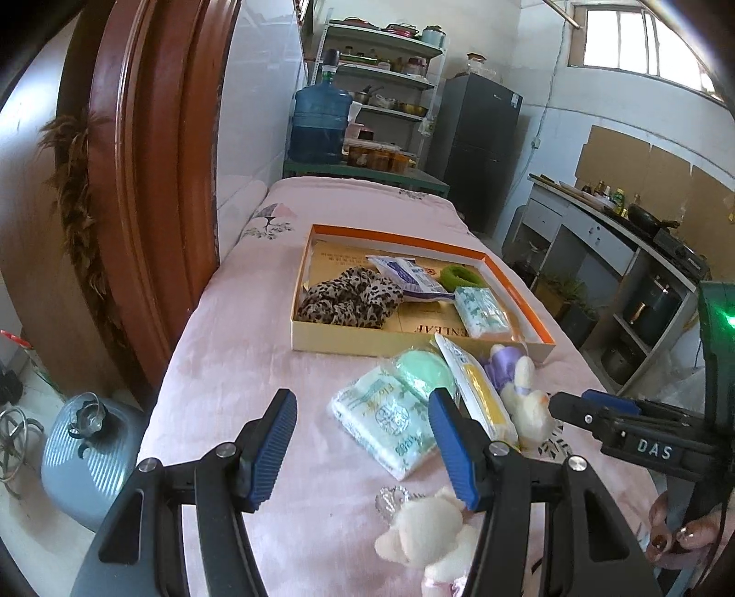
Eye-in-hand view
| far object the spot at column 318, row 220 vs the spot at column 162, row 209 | spot at column 318, row 220 |
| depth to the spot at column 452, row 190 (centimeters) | 215.3 |
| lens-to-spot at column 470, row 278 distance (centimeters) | 39.9 |
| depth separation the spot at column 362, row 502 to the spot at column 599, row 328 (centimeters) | 85.5 |
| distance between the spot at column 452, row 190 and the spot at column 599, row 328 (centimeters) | 166.8 |
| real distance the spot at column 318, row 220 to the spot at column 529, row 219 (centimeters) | 150.6 |
